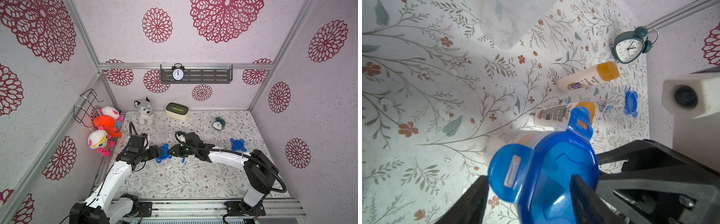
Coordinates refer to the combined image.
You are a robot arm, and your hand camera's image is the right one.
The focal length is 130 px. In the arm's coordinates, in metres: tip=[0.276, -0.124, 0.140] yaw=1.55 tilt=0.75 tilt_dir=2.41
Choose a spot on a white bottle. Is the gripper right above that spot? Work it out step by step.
White bottle: at (584, 80)
Going straight down, the gripper lands at: (532, 181)
Offset right in the image: about 0.158 m
Offset up in the image: about 0.116 m
Image right, in the arm's axes = (cos(yaw), sin(yaw)) = (cos(1.55), sin(1.55)) = (0.021, 1.000)
Image up, in the arm's axes = (-sin(yaw), cos(yaw)) = (-1.000, 0.021)
Move = offset right * image right + offset up * image up = 0.158 * (0.021, 1.000) + 0.116 * (-1.000, 0.021) = (-0.113, 0.160) m
Goal = tip + move = (0.276, -0.124) + (-0.113, 0.160) = (0.163, 0.036) m
Distance to move = sqrt((-0.113)^2 + 0.160^2) = 0.196 m
Lined up (within 0.02 m)? 0.196 >= 0.02, so no
